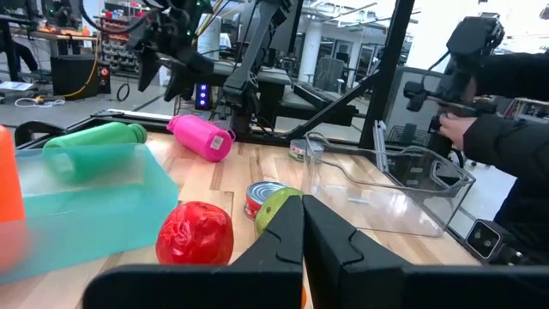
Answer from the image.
Does the distance from the fingertips to the can at pixel (260, 190), in a straight line, come to at most 0.2 meters? Write 1 for yes and 0 for no.
0
Which side should the gripper move toward to decrease its distance from the apple at pixel (195, 241)?
left
In camera depth, does carrying the apple at pixel (195, 241) to the can at pixel (260, 190) take it farther from the lens or closer to the lens?
farther
When the can at pixel (260, 190) is moved to the apple at pixel (195, 241), is the motion up or down in the image?
down
